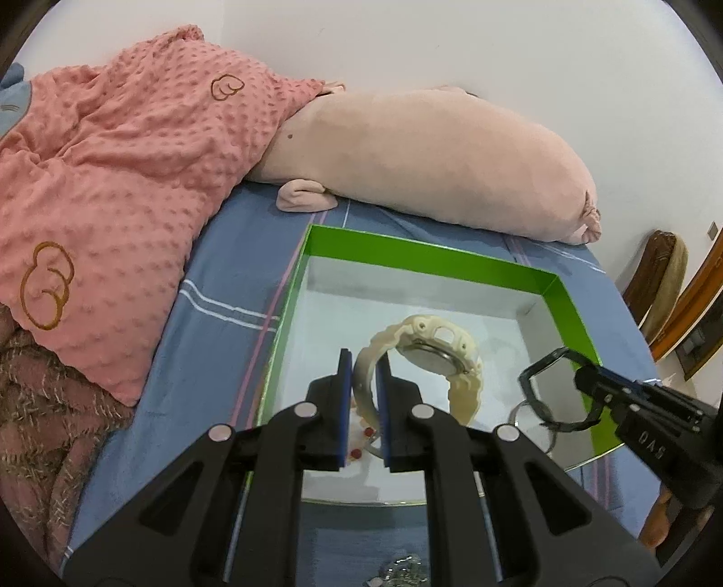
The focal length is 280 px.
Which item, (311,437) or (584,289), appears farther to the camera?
(584,289)

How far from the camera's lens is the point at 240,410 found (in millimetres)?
182

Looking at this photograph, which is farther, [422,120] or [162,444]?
[422,120]

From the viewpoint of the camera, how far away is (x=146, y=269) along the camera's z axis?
0.181m

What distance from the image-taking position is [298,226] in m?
0.355

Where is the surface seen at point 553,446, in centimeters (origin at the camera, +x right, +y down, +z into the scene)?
(18.7, 15.5, 18.9)

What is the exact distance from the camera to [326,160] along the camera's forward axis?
360 mm

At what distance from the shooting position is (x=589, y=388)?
13.5cm

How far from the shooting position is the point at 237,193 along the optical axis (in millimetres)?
379

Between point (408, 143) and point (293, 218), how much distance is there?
191 mm

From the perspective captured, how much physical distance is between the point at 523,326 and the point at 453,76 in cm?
51.5

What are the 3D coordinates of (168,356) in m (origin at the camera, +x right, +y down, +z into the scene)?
(-0.164, 0.058, 0.190)

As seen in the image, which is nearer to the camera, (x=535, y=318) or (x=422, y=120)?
(x=535, y=318)

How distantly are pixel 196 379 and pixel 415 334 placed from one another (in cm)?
18.3

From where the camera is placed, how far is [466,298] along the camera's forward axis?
0.942 feet

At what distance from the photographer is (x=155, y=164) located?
21.3cm

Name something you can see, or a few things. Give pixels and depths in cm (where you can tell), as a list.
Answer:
- open green box [420, 255]: 25.1 cm
- cream watch [434, 350]: 11.5 cm
- pink dotted blanket [113, 181]

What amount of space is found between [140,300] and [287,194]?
0.773 feet
